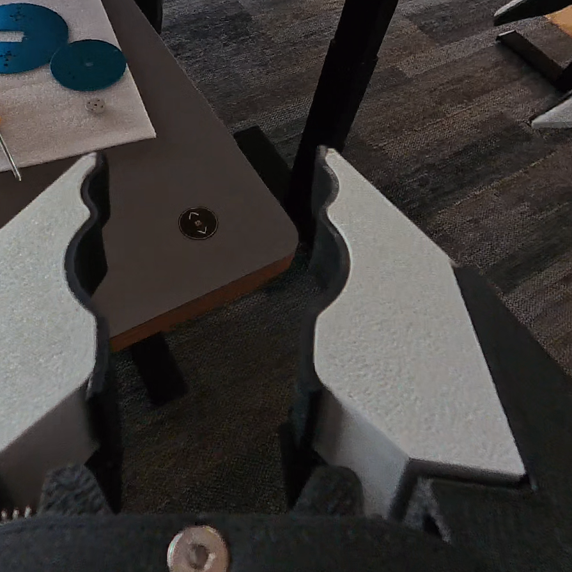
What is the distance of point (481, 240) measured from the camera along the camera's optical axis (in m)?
1.394

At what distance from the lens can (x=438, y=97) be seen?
1610mm

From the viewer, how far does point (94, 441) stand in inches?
3.02

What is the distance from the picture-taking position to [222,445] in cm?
106.8

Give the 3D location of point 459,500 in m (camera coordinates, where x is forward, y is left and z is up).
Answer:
(0.067, -0.019, -0.023)

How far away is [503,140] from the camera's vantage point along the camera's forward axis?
157.0cm

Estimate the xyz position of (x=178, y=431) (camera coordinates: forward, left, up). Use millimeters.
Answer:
(1059, 223, -274)

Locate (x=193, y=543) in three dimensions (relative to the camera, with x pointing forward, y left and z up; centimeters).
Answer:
(5.7, 1.0, -2.5)

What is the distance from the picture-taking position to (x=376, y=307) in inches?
3.47

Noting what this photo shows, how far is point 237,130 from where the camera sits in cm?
140.9

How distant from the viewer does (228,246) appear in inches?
17.35

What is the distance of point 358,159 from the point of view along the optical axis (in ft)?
4.725
